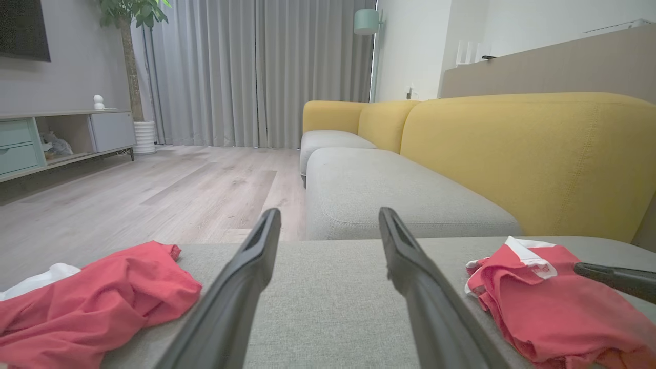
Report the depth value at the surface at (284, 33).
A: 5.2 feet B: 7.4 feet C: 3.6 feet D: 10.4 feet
D: 10.4 feet
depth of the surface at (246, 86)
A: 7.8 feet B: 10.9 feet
B: 10.9 feet
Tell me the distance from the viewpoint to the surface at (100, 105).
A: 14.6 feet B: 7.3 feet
B: 7.3 feet
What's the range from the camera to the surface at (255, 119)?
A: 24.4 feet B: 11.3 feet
B: 11.3 feet
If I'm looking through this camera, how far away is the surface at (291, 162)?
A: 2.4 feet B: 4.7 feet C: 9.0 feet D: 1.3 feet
C: 9.0 feet
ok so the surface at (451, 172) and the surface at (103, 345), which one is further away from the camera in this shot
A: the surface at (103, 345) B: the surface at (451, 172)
B: the surface at (451, 172)
